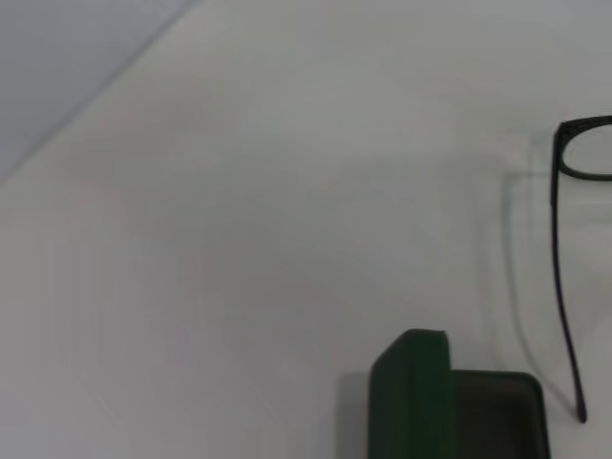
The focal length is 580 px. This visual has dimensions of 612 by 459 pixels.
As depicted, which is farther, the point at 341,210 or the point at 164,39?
the point at 164,39

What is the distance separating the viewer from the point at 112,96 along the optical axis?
528 mm

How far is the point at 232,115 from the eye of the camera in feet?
1.64

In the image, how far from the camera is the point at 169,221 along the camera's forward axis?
1.530 feet

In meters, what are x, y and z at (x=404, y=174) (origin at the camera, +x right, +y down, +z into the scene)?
(0.082, -0.045, 0.452)

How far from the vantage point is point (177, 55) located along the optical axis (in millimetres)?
536

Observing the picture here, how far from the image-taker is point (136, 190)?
483 mm

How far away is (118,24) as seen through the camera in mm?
505

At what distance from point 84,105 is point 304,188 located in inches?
8.74

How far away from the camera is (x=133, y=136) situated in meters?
0.51

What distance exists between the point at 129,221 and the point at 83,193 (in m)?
0.05

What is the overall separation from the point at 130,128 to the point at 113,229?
0.10 m

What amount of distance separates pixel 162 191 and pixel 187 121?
0.226 feet

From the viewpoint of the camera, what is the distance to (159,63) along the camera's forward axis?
53.6cm

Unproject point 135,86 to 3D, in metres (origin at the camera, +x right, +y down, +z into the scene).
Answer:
(-0.148, -0.132, 0.529)

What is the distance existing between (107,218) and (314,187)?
0.559 feet

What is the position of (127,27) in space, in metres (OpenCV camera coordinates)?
(-0.150, -0.179, 0.513)

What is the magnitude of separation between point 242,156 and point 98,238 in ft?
0.44

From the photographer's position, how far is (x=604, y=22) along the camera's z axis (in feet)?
1.60
